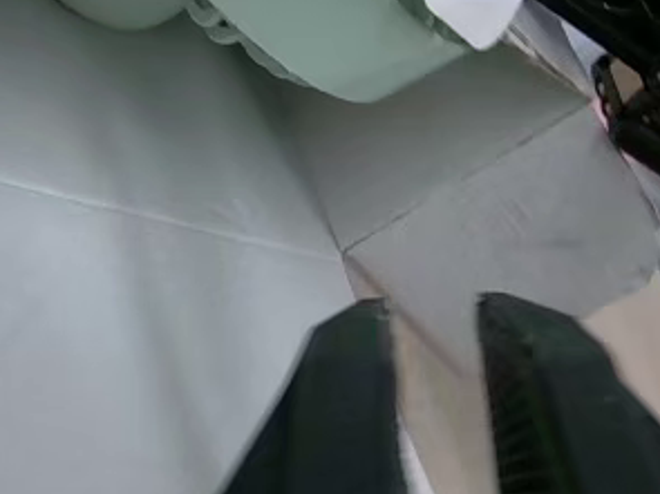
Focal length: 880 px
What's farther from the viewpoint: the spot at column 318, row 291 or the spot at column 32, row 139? spot at column 318, row 291
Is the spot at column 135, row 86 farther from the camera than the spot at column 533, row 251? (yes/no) No.
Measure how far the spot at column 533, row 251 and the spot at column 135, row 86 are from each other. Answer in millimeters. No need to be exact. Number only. 114
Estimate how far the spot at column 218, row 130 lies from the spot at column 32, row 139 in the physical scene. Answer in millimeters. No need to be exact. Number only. 67
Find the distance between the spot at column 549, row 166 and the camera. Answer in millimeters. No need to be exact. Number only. 229
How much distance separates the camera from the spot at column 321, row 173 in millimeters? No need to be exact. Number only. 259
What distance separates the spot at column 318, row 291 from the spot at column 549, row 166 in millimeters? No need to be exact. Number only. 69
